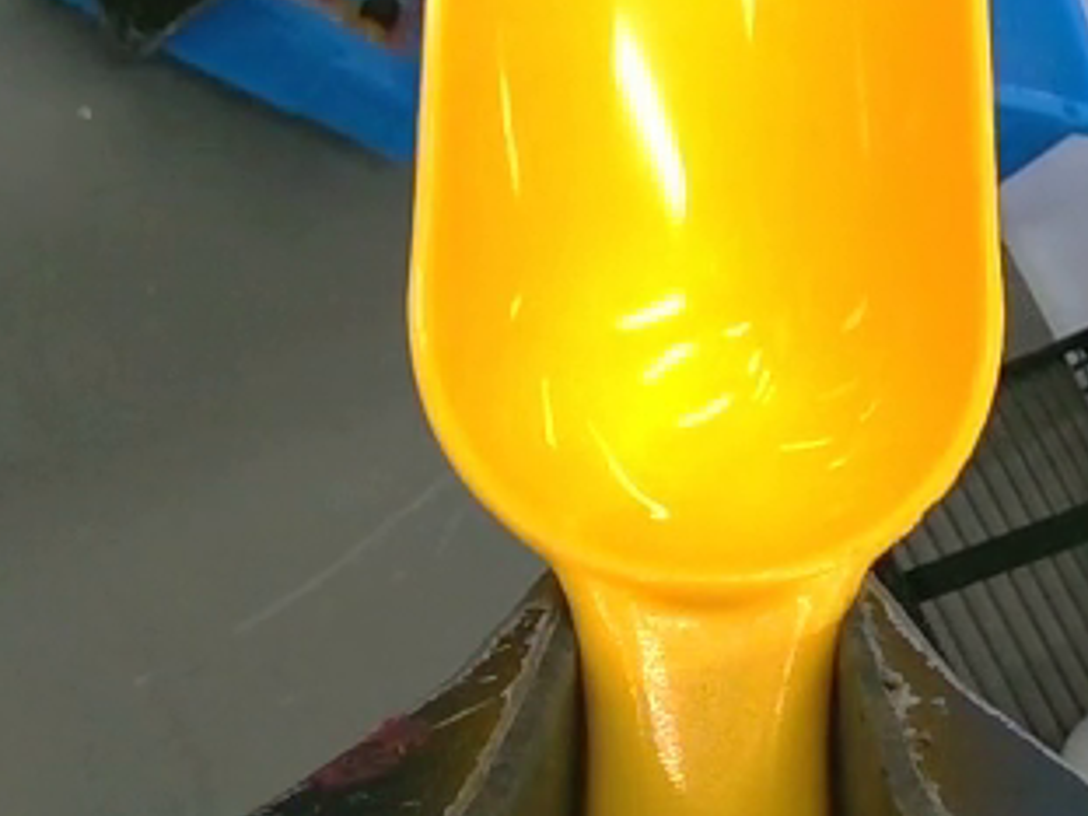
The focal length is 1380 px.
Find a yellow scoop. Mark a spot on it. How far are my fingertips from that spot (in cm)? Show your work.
Where the fingertips would meet: pixel (714, 597), depth ~ 14.9 cm
Yellow scoop: pixel (704, 309), depth ~ 13.4 cm
Forward = object depth - fingertip depth = 13.4 - 14.9 = -1.5 cm
Right of the fingertips ~ -0.1 cm
Down from the fingertips ~ -3.0 cm
Total distance = sqrt(forward**2 + right**2 + down**2) = sqrt((-1.5)**2 + (-0.1)**2 + (-3.0)**2) = 3.4 cm
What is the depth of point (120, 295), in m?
0.422
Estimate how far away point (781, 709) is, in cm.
12.1
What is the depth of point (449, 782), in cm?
8.9
